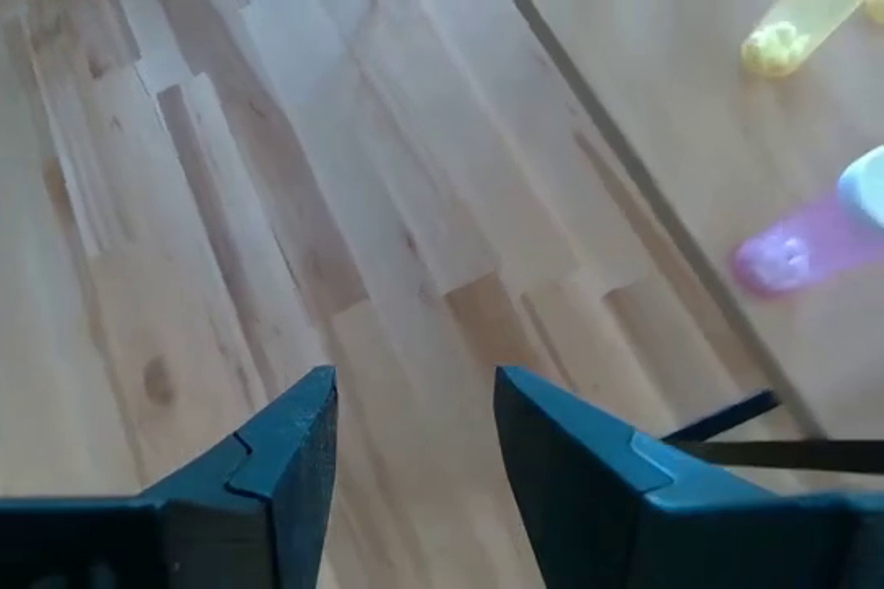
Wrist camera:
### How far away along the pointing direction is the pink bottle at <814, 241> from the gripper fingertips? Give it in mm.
Approximately 63 mm

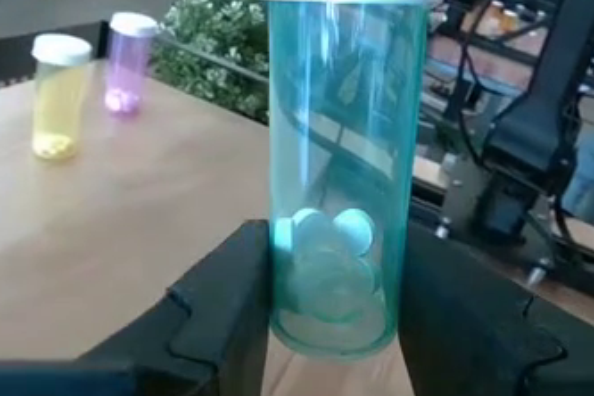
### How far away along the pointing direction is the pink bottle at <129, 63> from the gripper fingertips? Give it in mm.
Approximately 259 mm

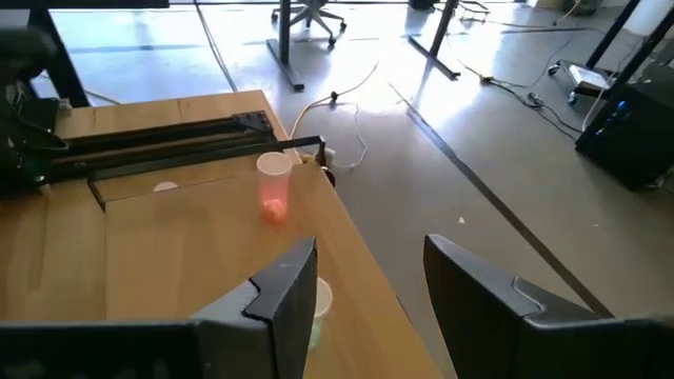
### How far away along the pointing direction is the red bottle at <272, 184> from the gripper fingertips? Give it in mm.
Approximately 158 mm

